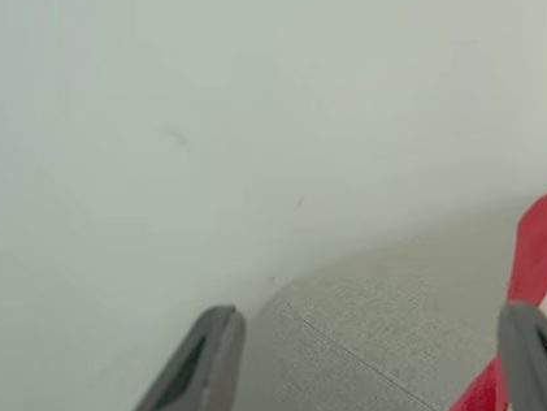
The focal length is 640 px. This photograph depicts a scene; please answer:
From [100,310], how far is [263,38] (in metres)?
0.301

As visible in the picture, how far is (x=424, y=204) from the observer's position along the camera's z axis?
2.946 ft

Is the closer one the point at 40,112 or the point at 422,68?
the point at 40,112

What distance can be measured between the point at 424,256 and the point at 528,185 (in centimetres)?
53.8

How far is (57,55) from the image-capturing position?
0.516 metres

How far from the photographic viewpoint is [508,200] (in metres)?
1.058

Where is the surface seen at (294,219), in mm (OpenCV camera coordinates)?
(26, 17, 742)

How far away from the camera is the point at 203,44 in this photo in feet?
1.948

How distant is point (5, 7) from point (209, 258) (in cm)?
30.1

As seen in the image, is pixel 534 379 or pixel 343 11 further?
pixel 343 11

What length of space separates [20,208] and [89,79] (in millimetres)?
116

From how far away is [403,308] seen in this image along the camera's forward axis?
1.814ft

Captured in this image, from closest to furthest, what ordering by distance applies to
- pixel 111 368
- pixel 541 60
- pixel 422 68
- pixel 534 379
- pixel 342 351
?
1. pixel 534 379
2. pixel 342 351
3. pixel 111 368
4. pixel 422 68
5. pixel 541 60

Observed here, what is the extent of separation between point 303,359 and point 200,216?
19.5 centimetres

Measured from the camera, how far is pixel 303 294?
59.4cm

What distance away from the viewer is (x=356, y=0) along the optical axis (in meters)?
0.692

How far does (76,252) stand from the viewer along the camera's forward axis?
57.9 centimetres

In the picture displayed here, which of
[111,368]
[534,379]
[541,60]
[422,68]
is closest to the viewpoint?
[534,379]

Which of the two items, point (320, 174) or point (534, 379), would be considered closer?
point (534, 379)

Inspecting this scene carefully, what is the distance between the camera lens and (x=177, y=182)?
0.624 meters

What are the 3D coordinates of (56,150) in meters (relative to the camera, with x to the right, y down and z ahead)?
(-0.171, -0.043, 0.539)

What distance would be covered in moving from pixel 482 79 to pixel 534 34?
130 mm

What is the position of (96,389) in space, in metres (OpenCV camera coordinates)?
(-0.175, 0.184, 0.642)
